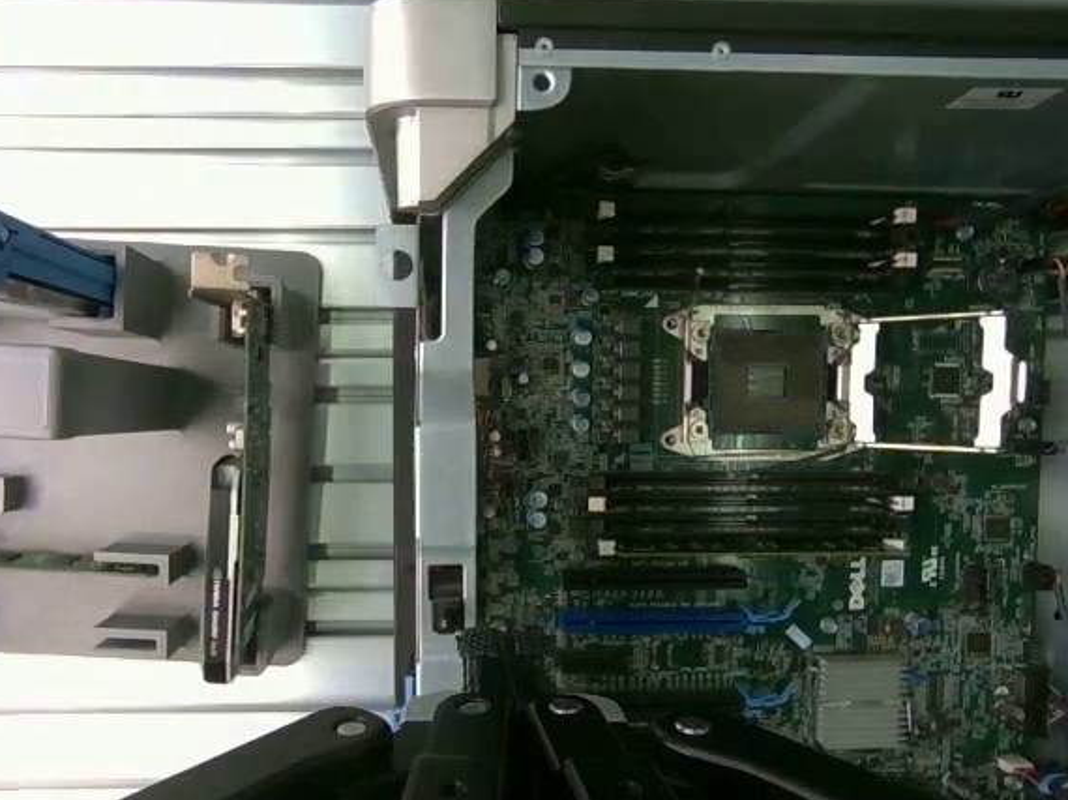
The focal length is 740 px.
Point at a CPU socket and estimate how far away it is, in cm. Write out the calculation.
Location: (765, 368)
Endpoints: (681, 382), (847, 382)
Apparent size = 847 - 681 = 166 px
Physical size ~ 8.1 cm
Distance from the camera = focal length * physical size / apparent size = 740 * 8.1 / 166 = 36.1 cm
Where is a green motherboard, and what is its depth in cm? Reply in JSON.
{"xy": [795, 570], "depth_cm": 36.2}
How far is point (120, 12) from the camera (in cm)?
36.2
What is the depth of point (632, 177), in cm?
33.5
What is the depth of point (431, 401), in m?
0.210
